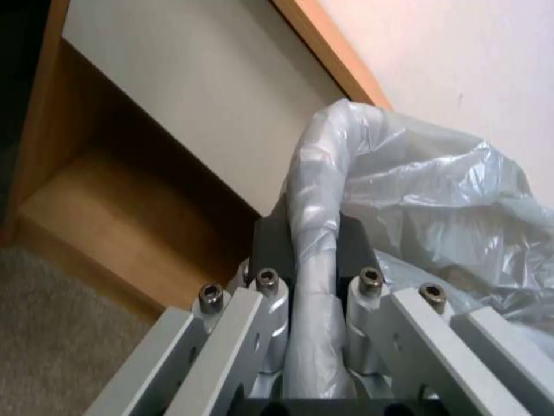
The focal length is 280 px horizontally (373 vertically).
[INFO] nearer of the spot at (245,237) and the spot at (82,140): the spot at (82,140)
[INFO] distance from camera to the spot at (194,285): 0.507 metres
[INFO] distance from camera to the spot at (82,241): 0.411 metres
[INFO] farther of the spot at (449,86) and the spot at (347,84): the spot at (449,86)
[INFO] the spot at (239,57) depth value: 0.268 metres
[INFO] est. distance the spot at (347,84) to the spot at (82,241): 0.402 metres
